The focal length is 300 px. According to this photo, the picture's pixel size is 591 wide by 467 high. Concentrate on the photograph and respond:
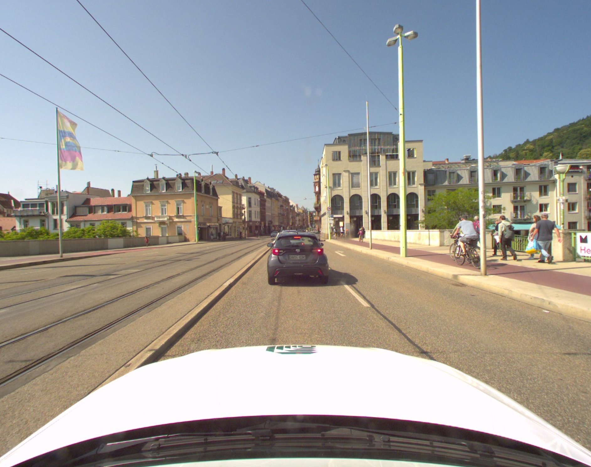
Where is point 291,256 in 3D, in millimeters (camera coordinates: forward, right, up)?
(8575, -128, -649)

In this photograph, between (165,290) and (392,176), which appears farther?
(392,176)

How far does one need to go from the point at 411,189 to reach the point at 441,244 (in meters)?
28.7

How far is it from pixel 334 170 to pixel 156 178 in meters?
33.7

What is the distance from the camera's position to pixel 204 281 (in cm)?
899

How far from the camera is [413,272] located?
35.9 feet

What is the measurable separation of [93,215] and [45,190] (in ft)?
128

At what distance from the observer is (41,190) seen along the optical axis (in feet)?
250

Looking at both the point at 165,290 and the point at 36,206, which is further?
the point at 36,206

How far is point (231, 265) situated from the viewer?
42.9 ft

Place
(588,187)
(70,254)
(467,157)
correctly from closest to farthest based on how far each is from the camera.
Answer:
1. (70,254)
2. (588,187)
3. (467,157)

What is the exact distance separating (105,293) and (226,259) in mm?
8845

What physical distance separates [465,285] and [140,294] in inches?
335

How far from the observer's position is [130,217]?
50.5m

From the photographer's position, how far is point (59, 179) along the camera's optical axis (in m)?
19.9

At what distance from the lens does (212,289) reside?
7672mm

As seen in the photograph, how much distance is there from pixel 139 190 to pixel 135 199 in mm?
1584

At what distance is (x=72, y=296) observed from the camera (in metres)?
7.27

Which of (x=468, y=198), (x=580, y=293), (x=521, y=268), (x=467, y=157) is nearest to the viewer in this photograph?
(x=580, y=293)

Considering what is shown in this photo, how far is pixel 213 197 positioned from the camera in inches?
2251

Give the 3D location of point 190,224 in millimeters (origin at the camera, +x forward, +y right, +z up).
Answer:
(49639, -17385, 1519)

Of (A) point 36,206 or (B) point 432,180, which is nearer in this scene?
(B) point 432,180

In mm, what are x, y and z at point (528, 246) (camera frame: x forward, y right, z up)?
(11012, 8203, -459)
